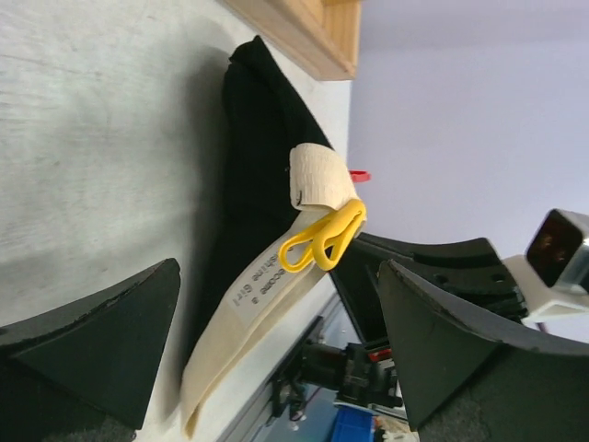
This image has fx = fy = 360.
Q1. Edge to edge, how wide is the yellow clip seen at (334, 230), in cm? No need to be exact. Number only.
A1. 2

